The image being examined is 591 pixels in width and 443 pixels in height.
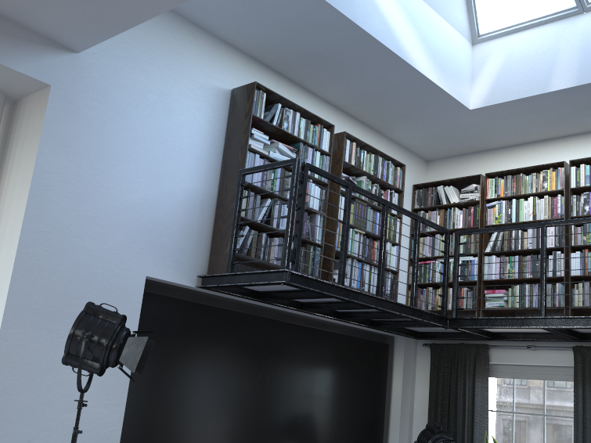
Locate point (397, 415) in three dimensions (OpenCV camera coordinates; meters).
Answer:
(1.07, 2.04, 7.28)

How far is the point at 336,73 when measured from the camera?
6.25 metres

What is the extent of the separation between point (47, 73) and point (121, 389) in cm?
220

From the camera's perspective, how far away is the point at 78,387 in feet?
12.8

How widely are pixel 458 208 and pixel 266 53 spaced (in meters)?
2.80

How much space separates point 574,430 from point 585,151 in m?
2.70

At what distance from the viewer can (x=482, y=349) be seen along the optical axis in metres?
6.97

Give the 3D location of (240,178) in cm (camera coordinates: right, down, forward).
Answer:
(-42, -34, 541)

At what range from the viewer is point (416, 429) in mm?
7366

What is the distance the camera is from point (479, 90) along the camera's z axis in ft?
21.8

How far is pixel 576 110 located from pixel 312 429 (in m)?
3.87

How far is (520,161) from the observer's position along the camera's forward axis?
733 centimetres

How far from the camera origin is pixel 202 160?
5.59 metres

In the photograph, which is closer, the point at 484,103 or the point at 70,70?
the point at 70,70

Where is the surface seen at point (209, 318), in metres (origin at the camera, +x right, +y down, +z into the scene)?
(-0.69, 0.78, 5.64)

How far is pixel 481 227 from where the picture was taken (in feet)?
23.5

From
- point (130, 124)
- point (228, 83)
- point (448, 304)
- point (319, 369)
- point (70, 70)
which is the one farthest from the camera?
point (448, 304)

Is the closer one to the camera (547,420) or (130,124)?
(130,124)

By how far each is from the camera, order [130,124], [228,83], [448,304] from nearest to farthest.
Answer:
[130,124]
[228,83]
[448,304]

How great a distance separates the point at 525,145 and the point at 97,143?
4563 mm

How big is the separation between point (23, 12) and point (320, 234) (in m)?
2.97

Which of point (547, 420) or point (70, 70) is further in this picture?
point (547, 420)

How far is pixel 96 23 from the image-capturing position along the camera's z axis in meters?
4.43
